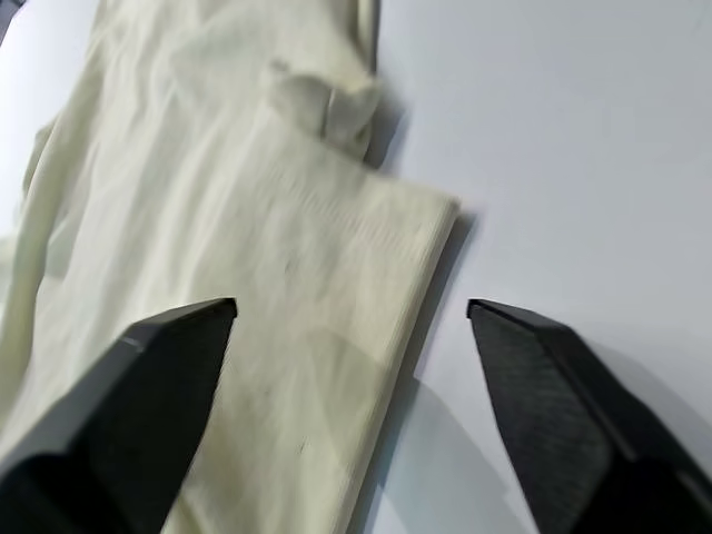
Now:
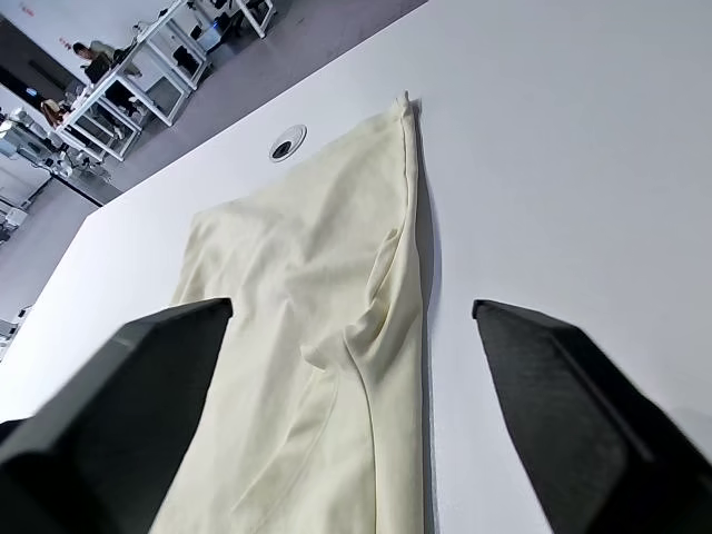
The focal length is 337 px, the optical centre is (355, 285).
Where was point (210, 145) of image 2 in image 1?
out of view
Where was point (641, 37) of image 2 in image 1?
out of view
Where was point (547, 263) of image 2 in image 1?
out of view
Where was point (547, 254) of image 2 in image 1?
out of view
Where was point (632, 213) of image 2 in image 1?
out of view
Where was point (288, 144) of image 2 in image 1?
out of view
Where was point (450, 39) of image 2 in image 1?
out of view
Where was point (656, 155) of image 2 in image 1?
out of view
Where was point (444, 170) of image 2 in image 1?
out of view
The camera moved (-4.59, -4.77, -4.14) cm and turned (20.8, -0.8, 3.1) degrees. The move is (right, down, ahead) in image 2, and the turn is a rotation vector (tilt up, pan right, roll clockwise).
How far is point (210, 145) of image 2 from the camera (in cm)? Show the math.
Match in image 1: out of view, so can't triangulate
Estimated depth ≈ 57.8 cm
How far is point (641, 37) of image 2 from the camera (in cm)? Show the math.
Match in image 1: out of view, so can't triangulate
Estimated depth ≈ 20.7 cm
